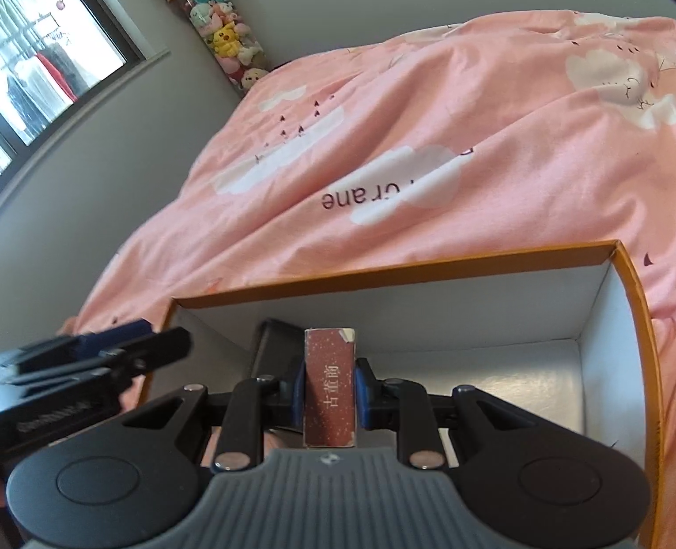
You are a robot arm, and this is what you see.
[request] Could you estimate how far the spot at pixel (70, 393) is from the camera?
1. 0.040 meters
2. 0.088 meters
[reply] 2.
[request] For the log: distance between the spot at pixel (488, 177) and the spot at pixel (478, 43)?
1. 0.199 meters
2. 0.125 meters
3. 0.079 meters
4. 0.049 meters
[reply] 1.
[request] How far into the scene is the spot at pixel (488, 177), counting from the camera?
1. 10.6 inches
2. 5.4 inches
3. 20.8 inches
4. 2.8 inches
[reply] 1.
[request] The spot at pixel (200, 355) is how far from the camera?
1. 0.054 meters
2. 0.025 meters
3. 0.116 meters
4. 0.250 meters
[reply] 4.
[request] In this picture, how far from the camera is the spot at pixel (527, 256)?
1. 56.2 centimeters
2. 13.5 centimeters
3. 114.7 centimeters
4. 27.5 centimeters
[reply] 2.
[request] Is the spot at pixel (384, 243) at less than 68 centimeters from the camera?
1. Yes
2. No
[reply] 1.
